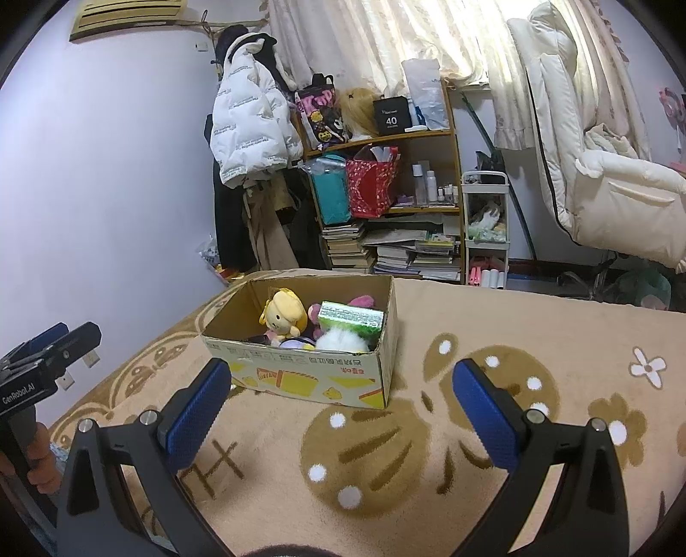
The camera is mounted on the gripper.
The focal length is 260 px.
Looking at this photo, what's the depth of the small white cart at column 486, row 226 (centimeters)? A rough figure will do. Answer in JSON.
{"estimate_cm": 96}
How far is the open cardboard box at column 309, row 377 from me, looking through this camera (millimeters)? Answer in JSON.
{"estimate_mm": 297}
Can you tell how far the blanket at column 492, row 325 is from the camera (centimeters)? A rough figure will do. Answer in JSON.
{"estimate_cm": 38}
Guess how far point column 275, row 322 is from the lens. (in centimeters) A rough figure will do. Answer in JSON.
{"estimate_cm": 37}
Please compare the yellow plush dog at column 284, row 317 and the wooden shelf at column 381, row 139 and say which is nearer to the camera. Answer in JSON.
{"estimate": "yellow plush dog"}
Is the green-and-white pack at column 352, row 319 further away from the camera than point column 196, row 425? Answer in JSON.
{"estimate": true}
